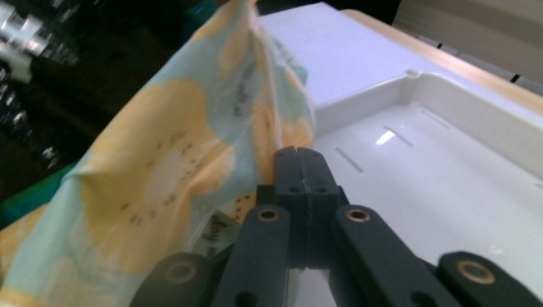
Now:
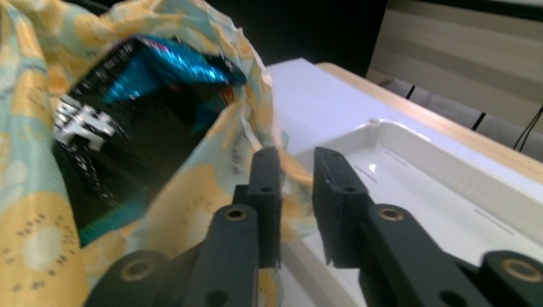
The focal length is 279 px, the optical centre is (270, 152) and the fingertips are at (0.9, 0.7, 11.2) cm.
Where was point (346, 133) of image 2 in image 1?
[376, 87]
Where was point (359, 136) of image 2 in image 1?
[391, 91]
